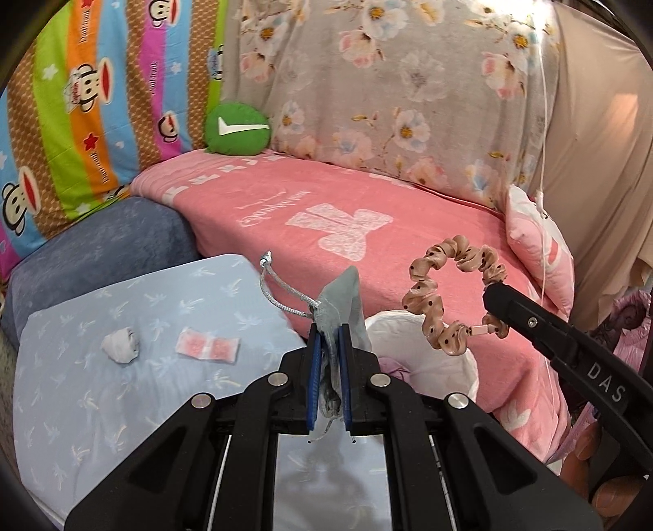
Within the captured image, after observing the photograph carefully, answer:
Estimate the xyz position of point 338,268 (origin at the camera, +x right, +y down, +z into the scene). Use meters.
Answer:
(0.012, 0.003, 0.506)

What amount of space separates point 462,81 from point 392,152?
1.423ft

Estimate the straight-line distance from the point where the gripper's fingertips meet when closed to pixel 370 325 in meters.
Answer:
0.306

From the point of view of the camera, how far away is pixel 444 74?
0.655 m

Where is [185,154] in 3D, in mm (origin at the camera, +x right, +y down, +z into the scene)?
(-697, -534, 961)

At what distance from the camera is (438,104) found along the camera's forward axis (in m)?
0.738

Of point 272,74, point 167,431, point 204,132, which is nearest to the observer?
point 167,431

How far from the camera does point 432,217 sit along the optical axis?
0.753 metres

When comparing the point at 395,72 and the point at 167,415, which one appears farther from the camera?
the point at 395,72

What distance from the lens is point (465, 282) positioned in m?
0.512

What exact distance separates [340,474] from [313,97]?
1.231 metres

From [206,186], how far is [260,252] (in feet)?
1.276

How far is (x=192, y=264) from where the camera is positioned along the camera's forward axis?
50.4 cm

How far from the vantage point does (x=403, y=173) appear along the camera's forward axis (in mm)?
987

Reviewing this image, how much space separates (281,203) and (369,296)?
389mm

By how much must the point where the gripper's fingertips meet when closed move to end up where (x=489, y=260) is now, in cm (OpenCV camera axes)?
(9.9, -3.9, 0.5)

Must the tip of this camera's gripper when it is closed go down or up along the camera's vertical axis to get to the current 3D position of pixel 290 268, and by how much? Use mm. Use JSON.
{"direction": "up", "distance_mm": 32}

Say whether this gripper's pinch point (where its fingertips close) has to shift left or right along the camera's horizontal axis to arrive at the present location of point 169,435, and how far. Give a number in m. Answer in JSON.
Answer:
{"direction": "left", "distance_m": 0.045}

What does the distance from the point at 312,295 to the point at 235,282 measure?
171 millimetres

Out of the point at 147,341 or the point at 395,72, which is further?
the point at 395,72

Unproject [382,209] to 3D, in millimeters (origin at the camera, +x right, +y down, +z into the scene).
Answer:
(155, -177, 748)

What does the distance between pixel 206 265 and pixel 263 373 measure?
0.296 meters

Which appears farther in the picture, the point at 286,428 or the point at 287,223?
the point at 287,223

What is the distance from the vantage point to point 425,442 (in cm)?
4.9

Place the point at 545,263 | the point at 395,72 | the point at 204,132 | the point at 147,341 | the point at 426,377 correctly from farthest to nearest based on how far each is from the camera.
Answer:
1. the point at 204,132
2. the point at 395,72
3. the point at 545,263
4. the point at 426,377
5. the point at 147,341

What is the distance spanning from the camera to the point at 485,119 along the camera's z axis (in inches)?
26.99

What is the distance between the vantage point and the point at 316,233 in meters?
0.579
